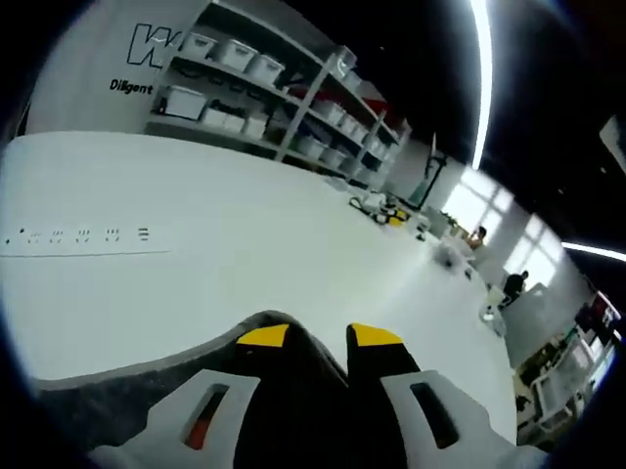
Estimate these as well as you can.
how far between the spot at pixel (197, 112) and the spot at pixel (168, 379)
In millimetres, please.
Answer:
2171 millimetres.
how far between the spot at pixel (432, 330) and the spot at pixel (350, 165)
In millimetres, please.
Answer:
3726 millimetres.
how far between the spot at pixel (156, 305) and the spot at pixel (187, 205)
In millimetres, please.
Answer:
194 millimetres.
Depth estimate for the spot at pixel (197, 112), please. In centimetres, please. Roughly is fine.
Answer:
150 centimetres.
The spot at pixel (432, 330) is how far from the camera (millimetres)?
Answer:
288 millimetres.
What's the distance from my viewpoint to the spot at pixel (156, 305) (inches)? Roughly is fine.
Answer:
5 inches.
